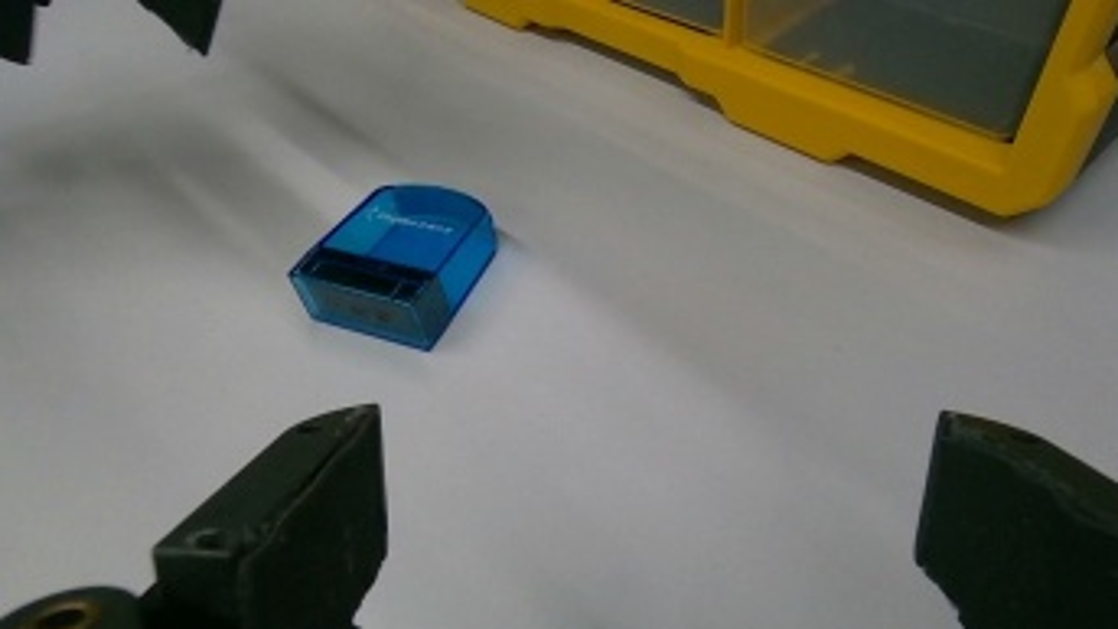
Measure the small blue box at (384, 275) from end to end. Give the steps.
Real size ≈ 5.9 cm
Edges: (351, 326), (441, 190)
Size in the image = √((441 − 351)² + (326 − 190)²) = 163 px
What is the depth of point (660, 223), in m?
0.261
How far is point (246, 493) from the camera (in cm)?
7.3
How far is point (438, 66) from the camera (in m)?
0.357
